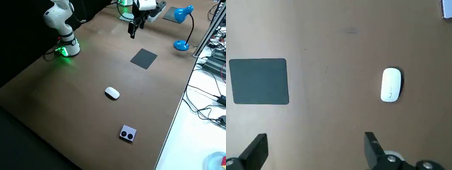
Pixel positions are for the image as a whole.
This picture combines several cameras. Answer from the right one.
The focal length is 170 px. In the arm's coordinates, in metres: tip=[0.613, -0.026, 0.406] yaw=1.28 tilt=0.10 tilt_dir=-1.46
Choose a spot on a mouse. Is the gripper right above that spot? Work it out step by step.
Mouse: at (390, 84)
Going straight down, the gripper lands at: (335, 74)
Offset right in the image ≈ 0.176 m
Offset up in the image ≈ -0.029 m
Image right, in the arm's axes = (cos(yaw), sin(yaw)) = (cos(1.28), sin(1.28)) = (0.287, 0.958)
Image up, in the arm's axes = (-sin(yaw), cos(yaw)) = (-0.958, 0.287)
Move = offset right * image right + offset up * image up = 0.176 * (0.287, 0.958) + (-0.029) * (-0.958, 0.287) = (0.078, 0.160) m
Target = tip + move = (0.613, -0.026) + (0.078, 0.160) = (0.691, 0.134) m
Distance to move = sqrt(0.078^2 + 0.160^2) = 0.178 m
Lined up (within 0.02 m)? 0.178 >= 0.02, so no
